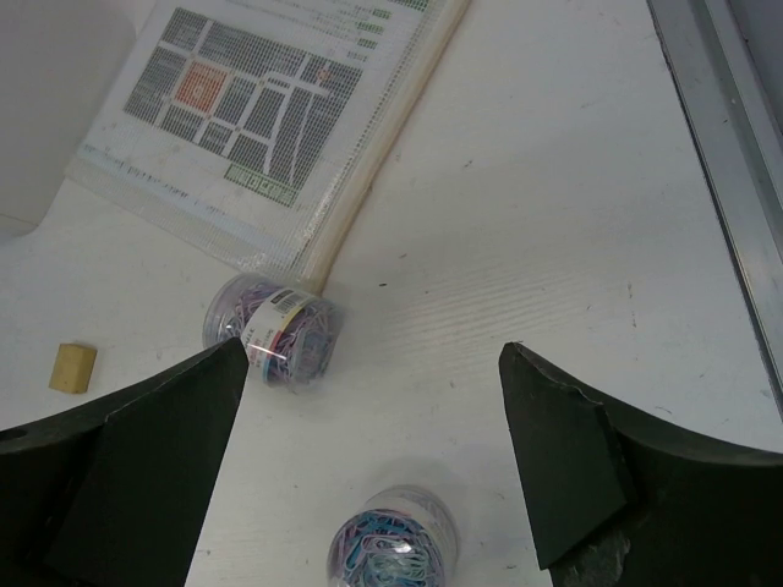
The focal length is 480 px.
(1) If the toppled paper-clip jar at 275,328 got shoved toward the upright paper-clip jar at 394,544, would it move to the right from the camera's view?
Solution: yes
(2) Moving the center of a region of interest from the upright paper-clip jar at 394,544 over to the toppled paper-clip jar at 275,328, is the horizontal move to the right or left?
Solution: left
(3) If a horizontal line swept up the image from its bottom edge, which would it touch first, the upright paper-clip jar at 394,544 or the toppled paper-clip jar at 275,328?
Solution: the upright paper-clip jar
